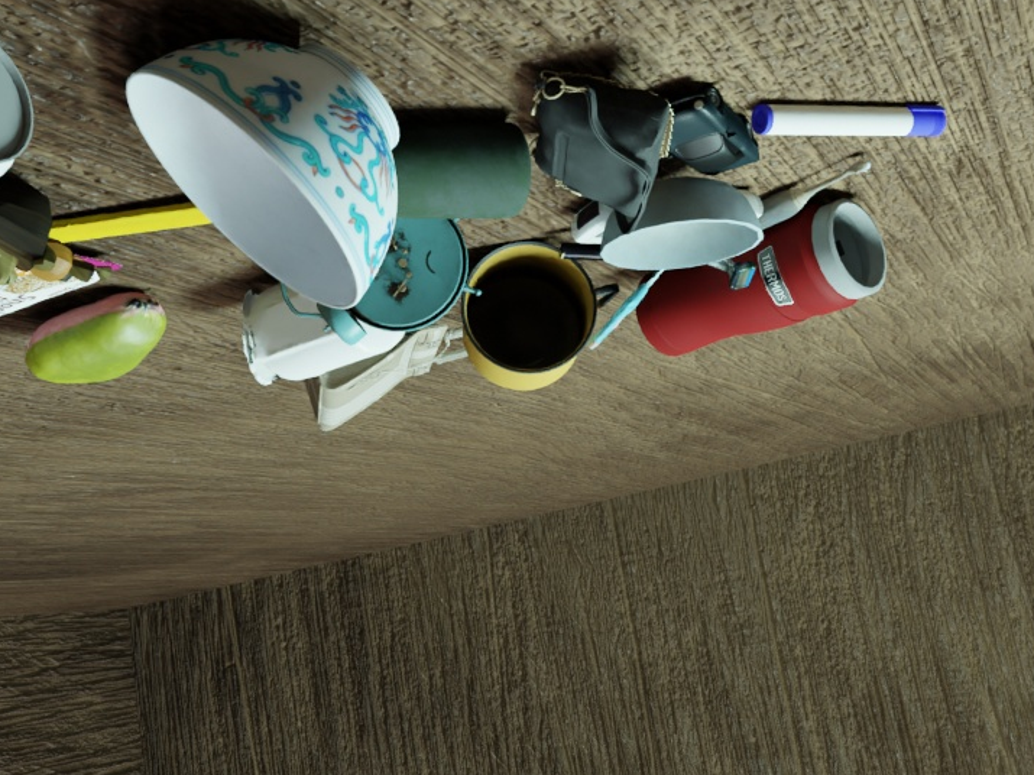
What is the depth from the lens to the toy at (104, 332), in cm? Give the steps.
Edge pixels: (27, 366), (167, 317)
Actual size parallel to the image plane: about 10.7 cm
Size in pixels = sqrt((167 - 27)^2 + (366 - 317)^2) = 148 px
Focal length: about 1330 px
Depth = focal length * actual size / size in pixels = 1330 * 10.7 / 148 = 96.2 cm
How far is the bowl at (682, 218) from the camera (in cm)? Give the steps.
Edge pixels: (606, 230), (764, 230)
Actual size parallel to the image plane: about 10.4 cm
Size in pixels = 764 - 606 = 158 px
Depth = focal length * actual size / size in pixels = 1330 * 10.4 / 158 = 87.5 cm
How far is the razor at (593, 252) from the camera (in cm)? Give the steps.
Edge pixels: (561, 256), (754, 276)
Actual size parallel to the image plane: about 14.3 cm
Size in pixels = sqrt((754 - 561)^2 + (276 - 256)^2) = 194 px
Depth = focal length * actual size / size in pixels = 1330 * 14.3 / 194 = 98.0 cm
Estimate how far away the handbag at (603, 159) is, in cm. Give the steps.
Edge pixels: (620, 85), (621, 224)
Actual size parallel to the image plane: about 7.8 cm
Size in pixels = sqrt((621 - 620)^2 + (224 - 85)^2) = 139 px
Depth = focal length * actual size / size in pixels = 1330 * 7.8 / 139 = 74.6 cm
